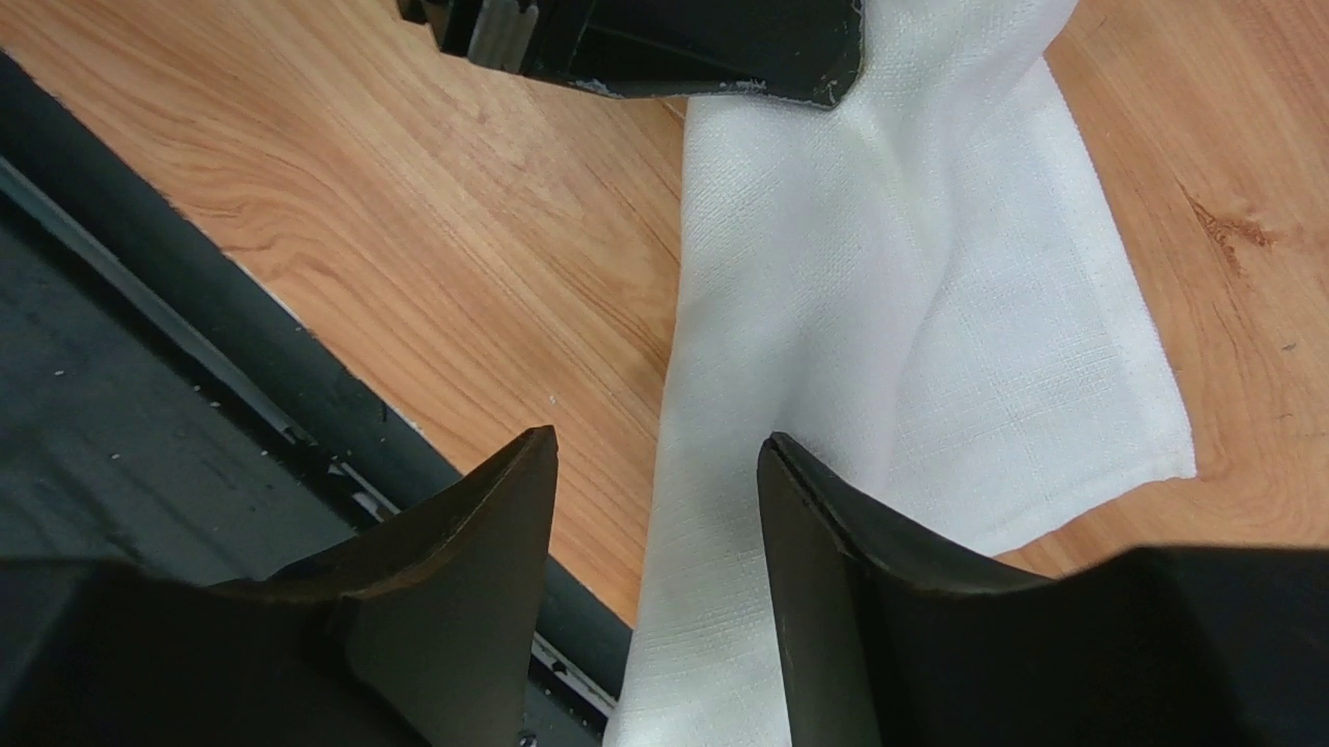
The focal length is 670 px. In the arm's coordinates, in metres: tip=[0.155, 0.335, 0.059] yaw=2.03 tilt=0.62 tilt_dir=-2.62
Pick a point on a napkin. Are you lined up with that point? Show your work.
Napkin: pixel (921, 312)
Spot straight below the gripper: (661, 396)
Offset right in the image ≈ 0.070 m
Offset up in the image ≈ 0.024 m
Image right, in the arm's axes = (cos(yaw), sin(yaw)) = (cos(2.03), sin(2.03)) = (-0.443, 0.896)
Image up, in the arm's axes = (-sin(yaw), cos(yaw)) = (-0.896, -0.443)
Move = offset right * image right + offset up * image up = 0.070 * (-0.443, 0.896) + 0.024 * (-0.896, -0.443) = (-0.053, 0.052) m
Target = tip + move = (0.155, 0.335) + (-0.053, 0.052) = (0.102, 0.387) m
Length of the move = sqrt((-0.053)^2 + 0.052^2) = 0.074 m
Lined up (within 0.02 m)? 0.074 >= 0.02, so no
